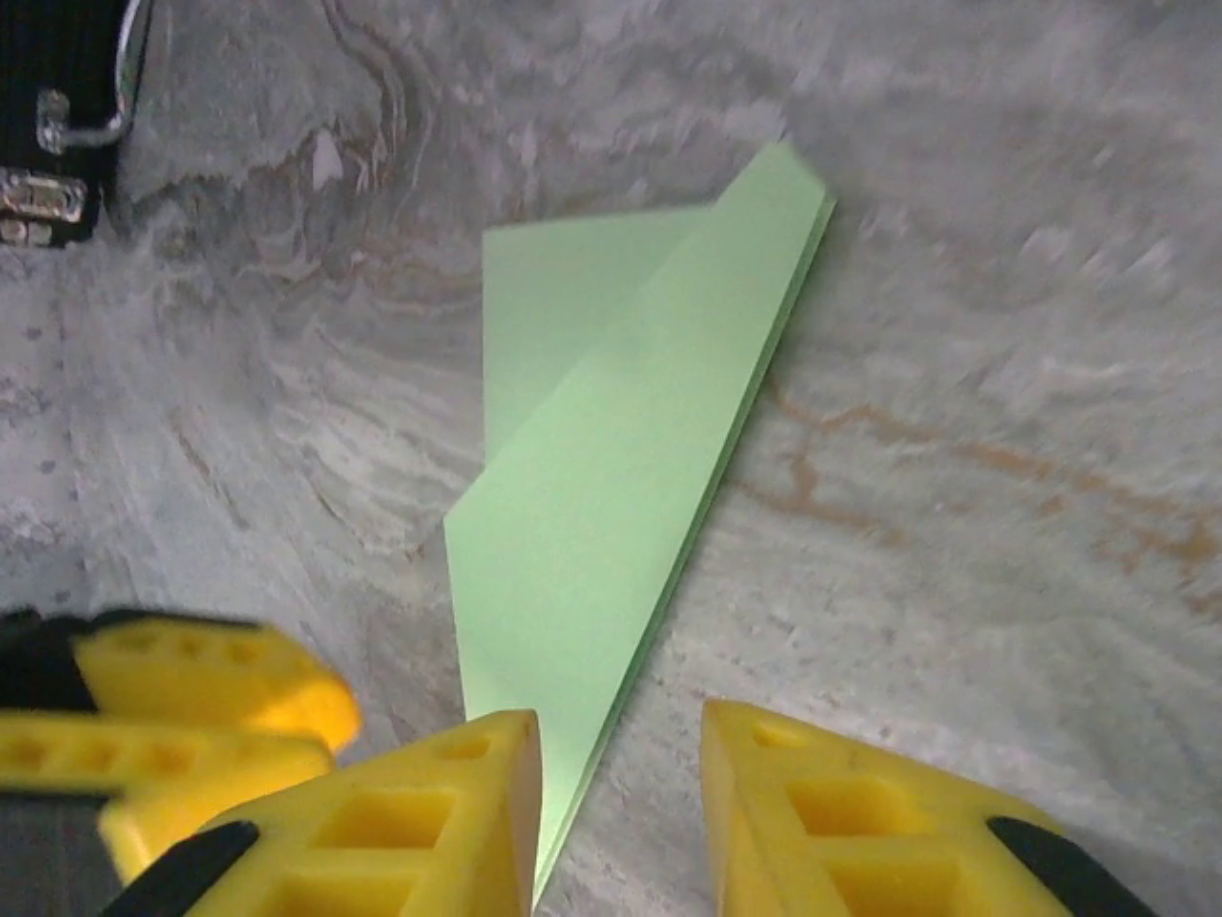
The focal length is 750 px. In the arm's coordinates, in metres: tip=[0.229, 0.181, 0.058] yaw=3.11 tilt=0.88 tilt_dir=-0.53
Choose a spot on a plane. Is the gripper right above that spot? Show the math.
Plane: at (611, 480)
Spot straight below the gripper: (816, 657)
Gap right in the image ≈ -0.045 m
Gap up in the image ≈ 0.028 m
Image right, in the arm's axes = (cos(yaw), sin(yaw)) = (cos(3.11), sin(3.11)) = (-1.000, 0.032)
Image up, in the arm's axes = (-sin(yaw), cos(yaw)) = (-0.032, -1.000)
Move = gap right * image right + gap up * image up = -0.045 * (-1.000, 0.032) + 0.028 * (-0.032, -1.000) = (0.044, -0.029) m
New position = tip + move = (0.229, 0.181) + (0.044, -0.029) = (0.273, 0.152) m
Distance to move = sqrt(0.044^2 + (-0.029)^2) = 0.053 m
Lined up (within 0.02 m)? 0.053 >= 0.02, so no
